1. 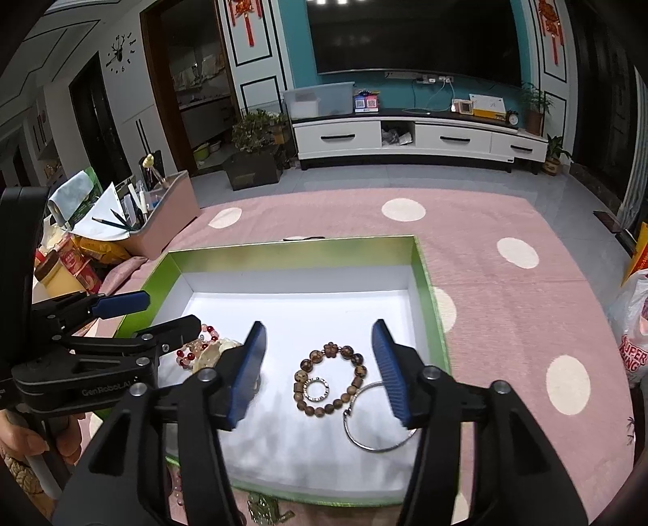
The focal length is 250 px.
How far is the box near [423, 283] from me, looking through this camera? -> 18.5 centimeters
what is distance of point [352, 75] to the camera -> 148.0 centimeters
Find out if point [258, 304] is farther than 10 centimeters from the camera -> Yes
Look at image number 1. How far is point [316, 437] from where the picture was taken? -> 16.0 centimeters
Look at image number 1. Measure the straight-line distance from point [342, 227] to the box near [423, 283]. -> 20.5 centimeters
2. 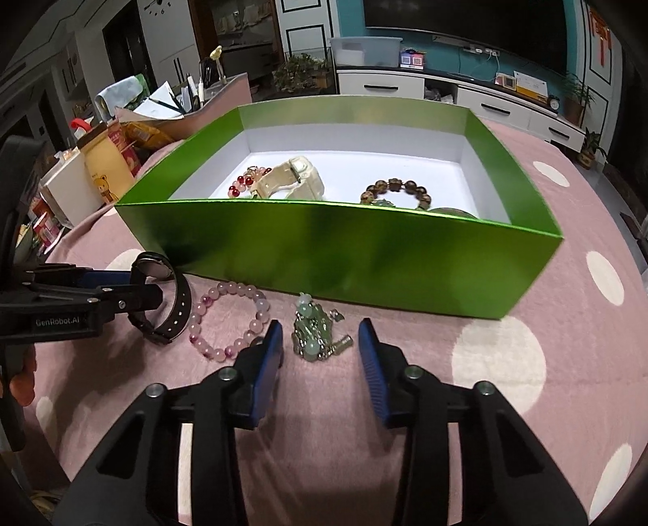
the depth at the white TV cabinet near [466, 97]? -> 119.5 centimeters
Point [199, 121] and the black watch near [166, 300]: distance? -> 36.3 centimeters
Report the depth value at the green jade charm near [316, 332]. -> 12.9 centimeters
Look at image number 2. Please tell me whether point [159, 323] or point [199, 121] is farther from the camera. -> Point [199, 121]
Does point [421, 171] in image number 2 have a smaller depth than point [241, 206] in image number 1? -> Yes
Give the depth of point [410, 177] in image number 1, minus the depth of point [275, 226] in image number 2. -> 137.5 centimeters
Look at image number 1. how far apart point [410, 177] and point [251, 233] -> 139.2 centimeters
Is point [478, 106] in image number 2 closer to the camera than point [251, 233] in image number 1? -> No
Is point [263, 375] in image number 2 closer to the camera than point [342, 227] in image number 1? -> Yes
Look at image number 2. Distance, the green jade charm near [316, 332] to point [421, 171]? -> 20.4 centimeters
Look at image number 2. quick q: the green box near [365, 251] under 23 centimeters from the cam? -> Yes
